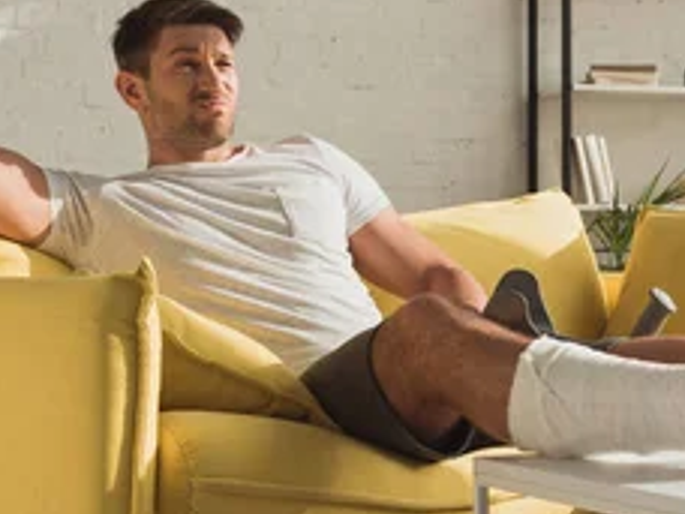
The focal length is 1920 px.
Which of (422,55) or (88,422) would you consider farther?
(422,55)

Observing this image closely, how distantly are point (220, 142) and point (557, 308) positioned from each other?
85 cm

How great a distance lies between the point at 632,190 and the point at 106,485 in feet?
13.5

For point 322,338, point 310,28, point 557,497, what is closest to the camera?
point 557,497

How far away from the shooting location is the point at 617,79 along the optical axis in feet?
19.5

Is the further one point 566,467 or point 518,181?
point 518,181

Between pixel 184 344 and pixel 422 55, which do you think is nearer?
pixel 184 344

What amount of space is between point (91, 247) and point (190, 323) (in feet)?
1.44

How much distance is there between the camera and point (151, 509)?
2261 millimetres

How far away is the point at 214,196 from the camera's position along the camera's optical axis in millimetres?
2941

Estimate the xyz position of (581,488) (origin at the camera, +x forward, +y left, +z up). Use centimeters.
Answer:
(191, -24, -23)

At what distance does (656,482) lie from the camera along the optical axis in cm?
186

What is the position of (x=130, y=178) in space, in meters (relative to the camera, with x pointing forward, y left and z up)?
(2.95, 0.33, 0.12)

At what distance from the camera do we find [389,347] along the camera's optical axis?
2463mm

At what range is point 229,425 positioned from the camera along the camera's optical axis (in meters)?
2.37

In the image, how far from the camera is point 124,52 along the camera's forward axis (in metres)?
3.10

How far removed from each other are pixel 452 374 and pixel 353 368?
0.22 meters

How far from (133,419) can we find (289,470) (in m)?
0.24

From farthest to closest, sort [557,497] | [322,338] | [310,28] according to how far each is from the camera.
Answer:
[310,28] → [322,338] → [557,497]

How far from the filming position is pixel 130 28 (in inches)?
123

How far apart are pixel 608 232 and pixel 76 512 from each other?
382 centimetres

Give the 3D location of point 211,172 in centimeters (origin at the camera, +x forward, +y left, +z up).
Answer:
(297, 20, 13)

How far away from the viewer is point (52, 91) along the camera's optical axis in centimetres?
572
